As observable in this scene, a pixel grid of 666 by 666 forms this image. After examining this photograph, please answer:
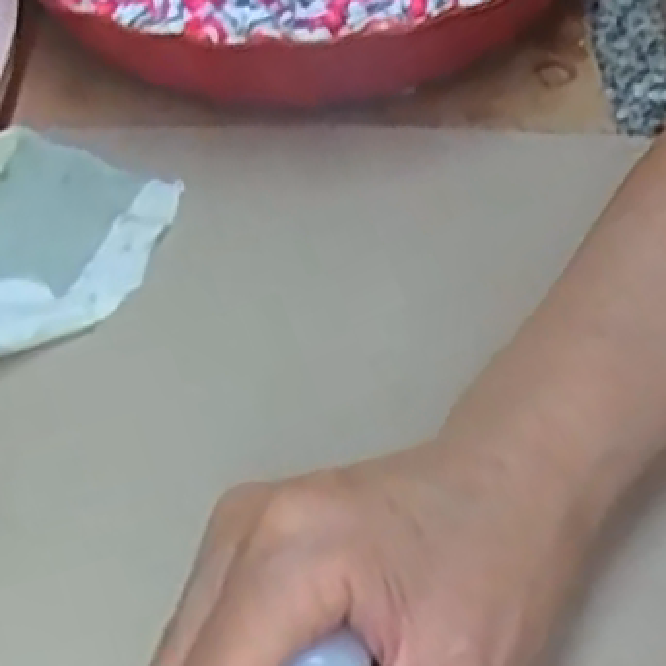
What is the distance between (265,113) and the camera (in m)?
0.45

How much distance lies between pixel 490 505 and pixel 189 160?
0.714 ft

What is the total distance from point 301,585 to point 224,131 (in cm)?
24.5

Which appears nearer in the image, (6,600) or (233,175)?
(6,600)

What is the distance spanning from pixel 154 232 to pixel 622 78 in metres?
0.20

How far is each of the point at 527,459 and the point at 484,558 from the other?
29mm

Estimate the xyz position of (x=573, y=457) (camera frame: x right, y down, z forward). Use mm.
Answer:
(60, 31, 294)

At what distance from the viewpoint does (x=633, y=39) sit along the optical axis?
49.4cm

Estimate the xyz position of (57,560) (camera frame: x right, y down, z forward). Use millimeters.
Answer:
(-77, 63, 339)

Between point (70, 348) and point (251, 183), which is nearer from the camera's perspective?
point (70, 348)

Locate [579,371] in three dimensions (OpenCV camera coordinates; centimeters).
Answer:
(6.5, 1.0, 31.1)

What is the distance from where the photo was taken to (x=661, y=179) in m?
0.37

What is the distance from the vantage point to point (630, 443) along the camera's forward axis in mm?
309

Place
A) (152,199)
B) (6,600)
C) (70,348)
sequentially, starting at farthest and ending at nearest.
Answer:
(152,199) → (70,348) → (6,600)

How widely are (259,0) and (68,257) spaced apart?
149 mm

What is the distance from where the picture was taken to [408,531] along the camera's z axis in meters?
0.26

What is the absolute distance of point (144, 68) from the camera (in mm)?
440

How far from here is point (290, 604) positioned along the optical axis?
24.4cm

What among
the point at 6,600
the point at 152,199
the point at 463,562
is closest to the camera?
the point at 463,562

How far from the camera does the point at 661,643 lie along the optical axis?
1.028ft

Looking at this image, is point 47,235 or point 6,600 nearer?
point 6,600

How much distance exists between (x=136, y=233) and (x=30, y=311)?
0.05m

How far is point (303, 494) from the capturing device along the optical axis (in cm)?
25.8
